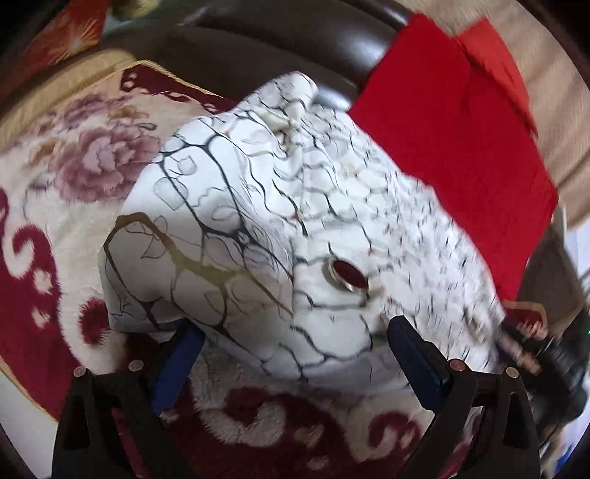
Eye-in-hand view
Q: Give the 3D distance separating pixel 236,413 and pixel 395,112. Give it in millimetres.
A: about 554 millimetres
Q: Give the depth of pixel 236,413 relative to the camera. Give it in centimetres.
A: about 11 centimetres
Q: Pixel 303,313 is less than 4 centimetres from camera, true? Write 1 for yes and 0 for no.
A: 0
